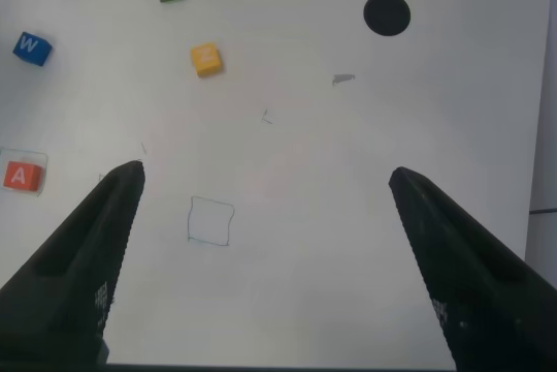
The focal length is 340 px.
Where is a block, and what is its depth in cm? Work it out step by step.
Pixel: (31, 51)
Edge pixels: (26, 61), (38, 37)
Apparent size = sqrt((38 - 26)^2 + (61 - 37)^2) = 27 px
True size: about 3.2 cm
Distance = focal length * true size / apparent size = 340 * 3.2 / 27 = 40.3 cm
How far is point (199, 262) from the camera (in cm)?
37.7
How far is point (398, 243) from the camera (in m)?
0.38
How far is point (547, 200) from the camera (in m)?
0.39
